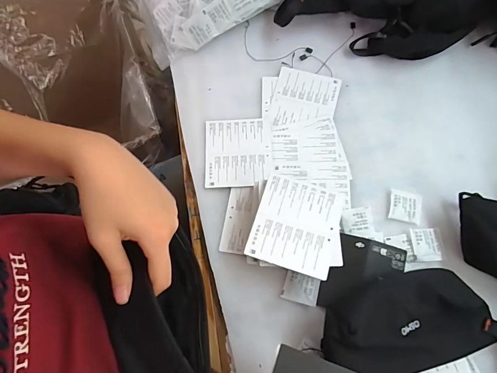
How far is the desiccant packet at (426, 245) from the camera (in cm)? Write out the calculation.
Edges: (425, 228), (425, 262)
Real size ≈ 4.2 cm
Size in pixels = 262 - 228 = 34 px
Focal length ≈ 330 px
Depth = focal length · real size / size in pixels = 330 · 4.2 / 34 = 40.8 cm
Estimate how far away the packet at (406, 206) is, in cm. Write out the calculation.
Edges: (389, 203), (421, 210)
Real size ≈ 4.2 cm
Size in pixels = √((421 - 389)² + (210 - 203)²) = 33 px
Depth = focal length · real size / size in pixels = 330 · 4.2 / 33 = 42.0 cm
